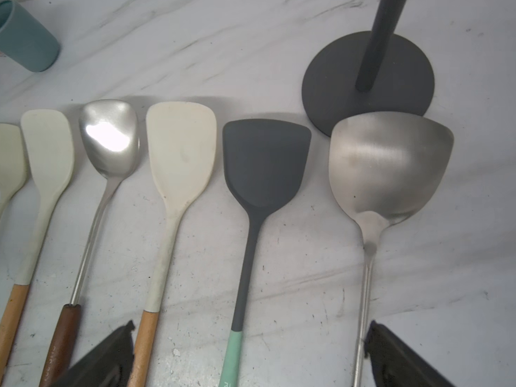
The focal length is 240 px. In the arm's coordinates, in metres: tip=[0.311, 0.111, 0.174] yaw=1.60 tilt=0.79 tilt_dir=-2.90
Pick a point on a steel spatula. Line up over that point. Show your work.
Steel spatula: at (389, 167)
Spot straight below the gripper: (282, 306)
Gap right in the picture ≈ 0.110 m
Gap up in the picture ≈ 0.122 m
Picture right, in the arm's axes = (cos(yaw), sin(yaw)) = (cos(1.60), sin(1.60)) = (-0.029, 1.000)
Picture up, in the arm's axes = (-sin(yaw), cos(yaw)) = (-1.000, -0.029)
Move = gap right × picture right + gap up × picture up = 0.110 × (-0.029, 1.000) + 0.122 × (-1.000, -0.029) = (-0.125, 0.106) m
Target = tip + move = (0.311, 0.111) + (-0.125, 0.106) = (0.186, 0.217) m
Distance to move = √((-0.125)² + 0.106²) = 0.164 m
Already lined up (within 0.02 m)? 0.164 ≥ 0.02, so no
